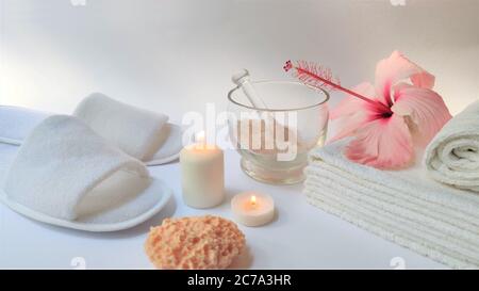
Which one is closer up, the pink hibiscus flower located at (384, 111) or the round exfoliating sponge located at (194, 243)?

Closer: the round exfoliating sponge

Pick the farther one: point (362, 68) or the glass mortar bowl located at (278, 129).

Point (362, 68) sits farther back.

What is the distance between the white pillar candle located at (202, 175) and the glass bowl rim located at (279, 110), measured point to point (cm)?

Approximately 9.4 cm.

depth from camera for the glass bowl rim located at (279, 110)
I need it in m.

I'd estimate 0.721 m.

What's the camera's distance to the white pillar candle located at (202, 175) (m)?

Close to 0.711 m.

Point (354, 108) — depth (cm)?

Its depth is about 76.2 cm.

